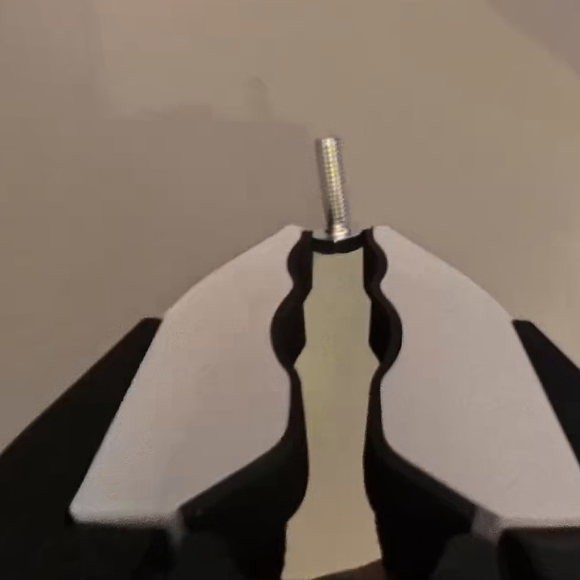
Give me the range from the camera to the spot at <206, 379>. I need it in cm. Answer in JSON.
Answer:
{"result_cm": 8.4}
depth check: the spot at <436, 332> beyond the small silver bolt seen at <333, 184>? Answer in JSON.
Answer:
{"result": false}
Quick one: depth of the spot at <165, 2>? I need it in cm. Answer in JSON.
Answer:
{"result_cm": 16.4}
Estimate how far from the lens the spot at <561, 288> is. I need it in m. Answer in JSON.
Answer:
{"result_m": 0.218}
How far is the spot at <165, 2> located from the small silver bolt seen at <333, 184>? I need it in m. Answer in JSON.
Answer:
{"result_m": 0.088}
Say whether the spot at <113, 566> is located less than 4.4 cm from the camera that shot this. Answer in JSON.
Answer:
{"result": false}
